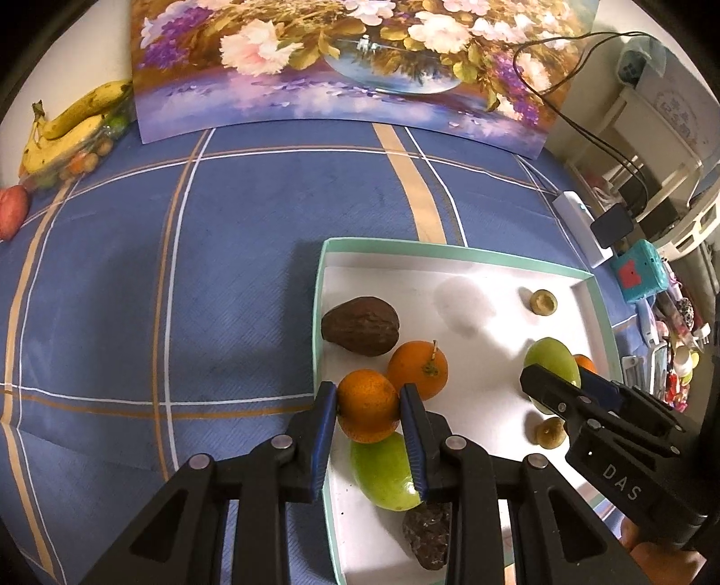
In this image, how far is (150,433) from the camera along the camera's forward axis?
0.405 ft

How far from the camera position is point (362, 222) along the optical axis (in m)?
0.205

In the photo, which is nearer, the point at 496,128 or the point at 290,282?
the point at 290,282

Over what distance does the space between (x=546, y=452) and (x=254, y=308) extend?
24.9 cm

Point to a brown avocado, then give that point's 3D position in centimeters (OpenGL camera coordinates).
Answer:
(360, 325), at (-0.2, -0.5, -15.1)

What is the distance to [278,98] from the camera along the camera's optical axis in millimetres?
225

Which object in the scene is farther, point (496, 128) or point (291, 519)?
point (496, 128)

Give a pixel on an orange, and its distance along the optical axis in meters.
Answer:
(367, 403), 0.112 meters

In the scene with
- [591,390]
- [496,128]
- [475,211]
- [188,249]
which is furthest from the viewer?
[496,128]

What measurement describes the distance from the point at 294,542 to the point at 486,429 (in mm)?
148

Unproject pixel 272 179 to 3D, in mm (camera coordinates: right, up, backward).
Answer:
(-79, 117, -207)

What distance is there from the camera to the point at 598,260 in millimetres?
273

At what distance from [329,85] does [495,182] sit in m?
0.227

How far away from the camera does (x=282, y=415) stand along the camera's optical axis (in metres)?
0.150

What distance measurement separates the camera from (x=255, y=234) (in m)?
0.185

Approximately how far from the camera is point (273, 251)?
183 mm

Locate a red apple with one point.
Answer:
(12,210)

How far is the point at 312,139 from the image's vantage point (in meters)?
0.241

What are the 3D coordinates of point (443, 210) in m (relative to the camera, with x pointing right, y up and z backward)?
(0.071, 0.095, -0.229)

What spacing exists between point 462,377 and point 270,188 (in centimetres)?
21.0
